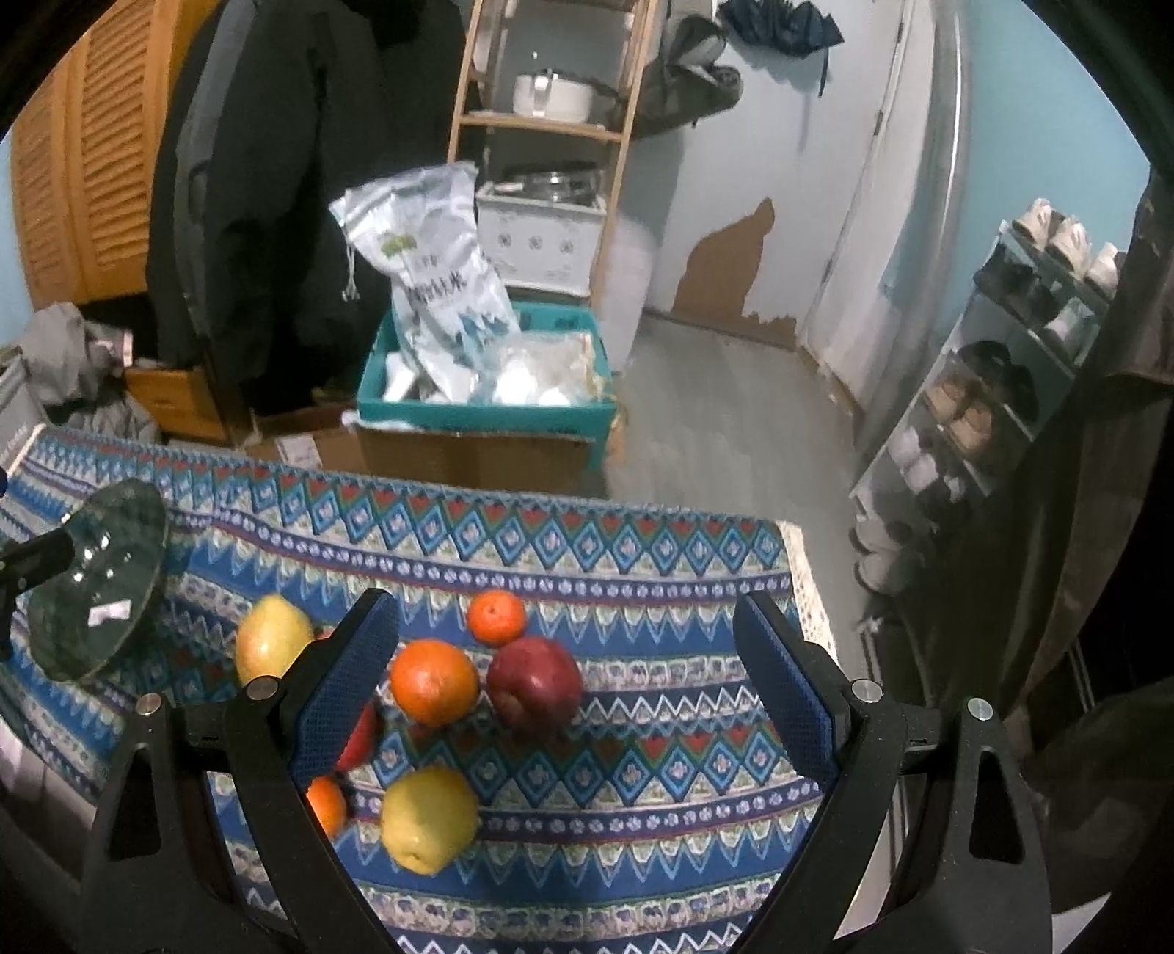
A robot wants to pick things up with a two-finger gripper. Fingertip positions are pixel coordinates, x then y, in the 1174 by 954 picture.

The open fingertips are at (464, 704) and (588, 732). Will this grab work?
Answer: No

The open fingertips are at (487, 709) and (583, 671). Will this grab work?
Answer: Yes

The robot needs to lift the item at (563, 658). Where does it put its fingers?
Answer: [[473, 675], [594, 703]]

